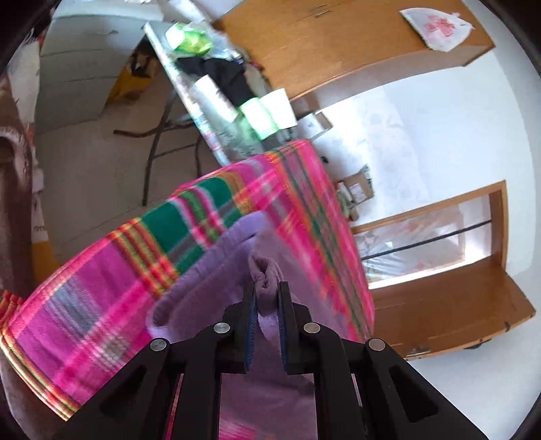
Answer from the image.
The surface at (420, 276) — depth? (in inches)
69 in
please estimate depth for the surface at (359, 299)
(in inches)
24 in
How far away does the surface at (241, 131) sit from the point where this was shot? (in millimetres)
537 mm
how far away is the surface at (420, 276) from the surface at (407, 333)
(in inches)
34 in
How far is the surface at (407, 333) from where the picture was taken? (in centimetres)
119 cm
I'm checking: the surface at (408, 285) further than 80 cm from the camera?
yes
